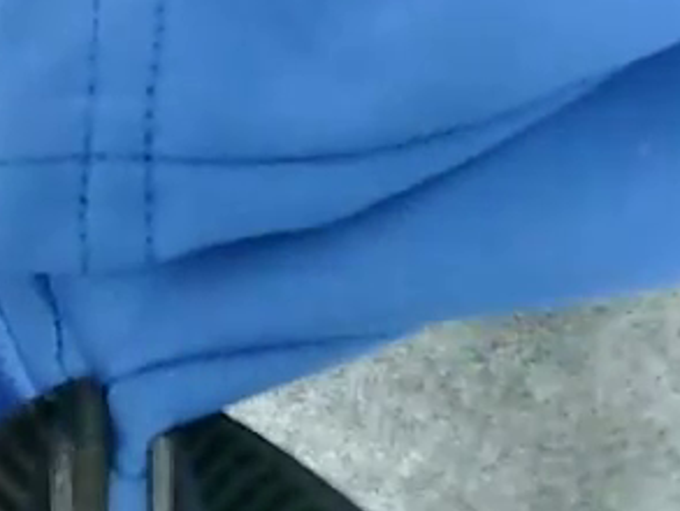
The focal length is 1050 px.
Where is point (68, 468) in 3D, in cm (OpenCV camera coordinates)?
(-3.1, 2.4, 11.7)

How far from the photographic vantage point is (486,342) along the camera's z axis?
0.195 metres

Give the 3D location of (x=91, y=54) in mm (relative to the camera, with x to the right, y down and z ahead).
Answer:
(-31, -25, 128)

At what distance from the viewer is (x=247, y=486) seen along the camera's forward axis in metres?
0.111

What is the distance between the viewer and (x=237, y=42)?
13.2 centimetres

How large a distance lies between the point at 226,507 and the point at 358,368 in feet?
0.283

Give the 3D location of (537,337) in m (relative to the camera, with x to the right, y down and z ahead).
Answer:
(0.035, 0.015, 0.196)

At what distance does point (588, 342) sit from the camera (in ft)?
0.650

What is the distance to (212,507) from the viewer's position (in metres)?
0.109

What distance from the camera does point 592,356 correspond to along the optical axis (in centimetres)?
20.0

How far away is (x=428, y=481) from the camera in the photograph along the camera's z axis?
206 millimetres

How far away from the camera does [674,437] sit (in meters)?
0.210

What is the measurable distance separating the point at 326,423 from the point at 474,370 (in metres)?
0.029

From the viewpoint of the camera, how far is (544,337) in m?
0.196
